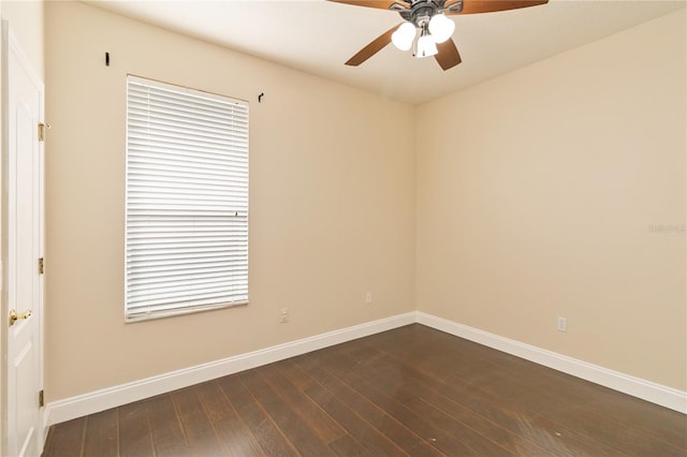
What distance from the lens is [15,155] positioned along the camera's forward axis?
1.50m

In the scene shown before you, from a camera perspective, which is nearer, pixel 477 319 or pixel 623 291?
pixel 623 291

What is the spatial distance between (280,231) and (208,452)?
6.10 feet

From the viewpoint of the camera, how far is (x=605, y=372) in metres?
2.73

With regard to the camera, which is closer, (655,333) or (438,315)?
(655,333)

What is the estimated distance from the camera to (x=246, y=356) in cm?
299

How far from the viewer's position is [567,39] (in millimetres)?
2732

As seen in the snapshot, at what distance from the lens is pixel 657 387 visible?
2469mm

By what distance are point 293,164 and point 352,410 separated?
7.46 ft

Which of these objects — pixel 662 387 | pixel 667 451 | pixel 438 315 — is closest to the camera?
pixel 667 451

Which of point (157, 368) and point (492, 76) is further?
point (492, 76)

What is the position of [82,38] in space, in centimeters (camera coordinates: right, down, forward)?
(-184, -134, 227)

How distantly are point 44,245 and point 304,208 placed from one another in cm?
204

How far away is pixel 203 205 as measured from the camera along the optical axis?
109 inches

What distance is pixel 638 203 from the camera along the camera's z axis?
2580 mm

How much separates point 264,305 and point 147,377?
107 cm

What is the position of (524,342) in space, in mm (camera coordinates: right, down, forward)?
(1856, 1173, 3299)

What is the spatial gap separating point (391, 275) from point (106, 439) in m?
3.10

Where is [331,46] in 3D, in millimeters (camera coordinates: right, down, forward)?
(-109, -1612, 2848)

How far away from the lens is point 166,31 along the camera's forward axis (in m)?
2.59

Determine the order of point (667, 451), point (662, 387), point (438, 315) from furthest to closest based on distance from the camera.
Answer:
point (438, 315), point (662, 387), point (667, 451)

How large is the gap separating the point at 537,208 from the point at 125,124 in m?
3.71

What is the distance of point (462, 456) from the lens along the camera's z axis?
1.90 meters
